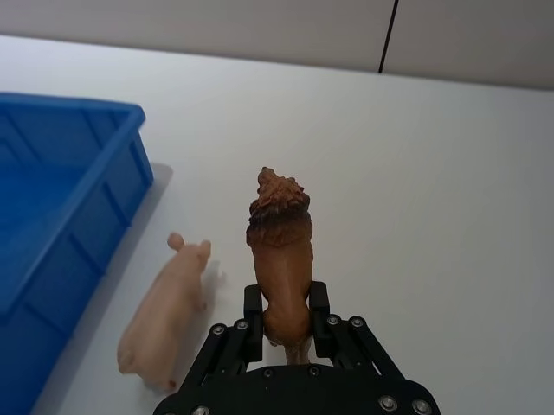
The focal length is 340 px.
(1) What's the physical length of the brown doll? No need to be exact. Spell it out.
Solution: eighty millimetres
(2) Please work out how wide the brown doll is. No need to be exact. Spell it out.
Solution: twenty-nine millimetres
